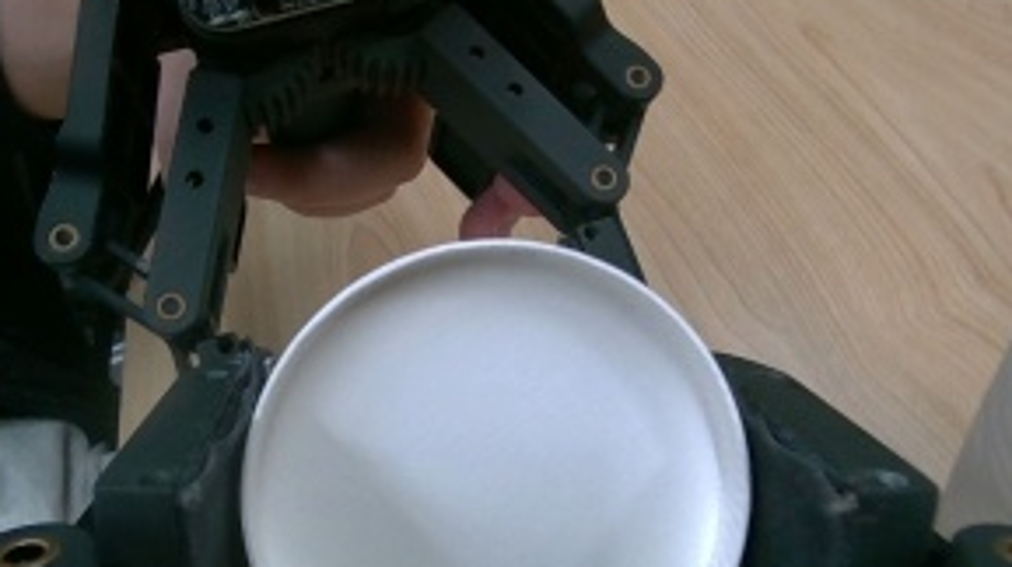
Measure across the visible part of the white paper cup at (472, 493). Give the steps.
Real size ≈ 5.2 cm
Edges: (243, 493), (747, 493)
Size in pixels = 747 - 243 = 504 px
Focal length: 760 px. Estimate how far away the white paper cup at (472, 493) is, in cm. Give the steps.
Distance from the camera = focal length * real size / size in pixels = 760 * 5.2 / 504 = 7.8 cm
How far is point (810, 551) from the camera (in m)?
0.07
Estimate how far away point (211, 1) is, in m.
0.14
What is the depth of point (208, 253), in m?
0.13
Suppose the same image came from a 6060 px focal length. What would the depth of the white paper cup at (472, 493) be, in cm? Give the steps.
Distance from the camera = focal length * real size / size in pixels = 6060 * 5.2 / 504 = 62.5 cm
